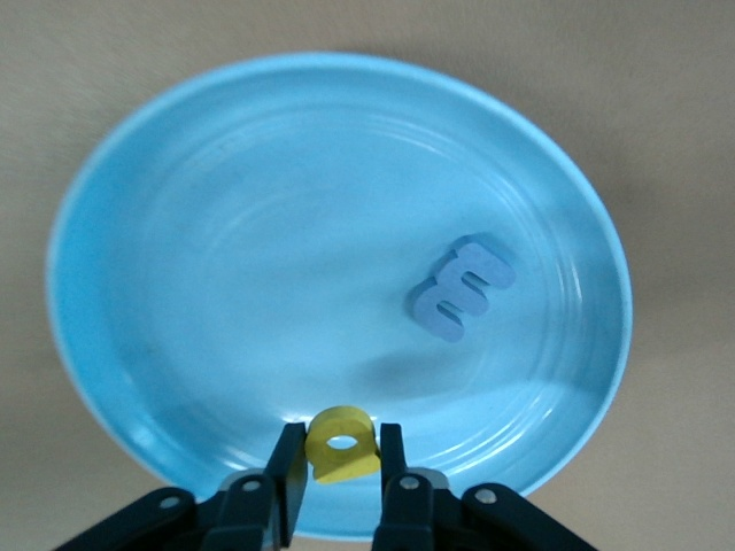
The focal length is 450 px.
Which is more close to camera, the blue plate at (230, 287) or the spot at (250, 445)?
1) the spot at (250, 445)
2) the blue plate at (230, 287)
2)

